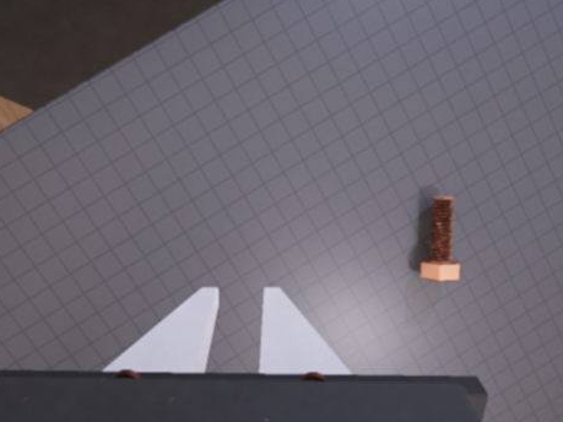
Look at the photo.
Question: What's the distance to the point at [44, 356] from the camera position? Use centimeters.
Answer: 36.9

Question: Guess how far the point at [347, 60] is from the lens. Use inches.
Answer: 15.8

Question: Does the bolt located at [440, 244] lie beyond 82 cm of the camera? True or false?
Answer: False.

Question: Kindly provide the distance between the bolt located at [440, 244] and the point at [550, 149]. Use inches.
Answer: 5.8

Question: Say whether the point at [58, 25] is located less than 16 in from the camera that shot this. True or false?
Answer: False.

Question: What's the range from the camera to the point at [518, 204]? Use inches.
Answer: 17.3

